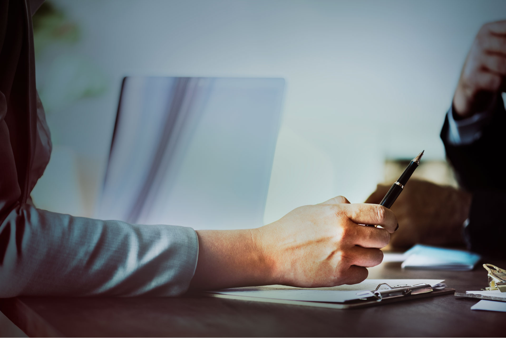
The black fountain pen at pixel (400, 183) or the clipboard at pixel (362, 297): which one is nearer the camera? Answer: Looks like the clipboard.
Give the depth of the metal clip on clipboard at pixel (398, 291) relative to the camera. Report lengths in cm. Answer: 44.0cm, roughly.
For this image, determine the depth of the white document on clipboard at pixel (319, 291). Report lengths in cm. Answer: Around 45.2cm.
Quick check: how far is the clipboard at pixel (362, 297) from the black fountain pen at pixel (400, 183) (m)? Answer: Close to 0.135m.
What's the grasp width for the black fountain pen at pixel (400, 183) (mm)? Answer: Somewhere near 10mm.
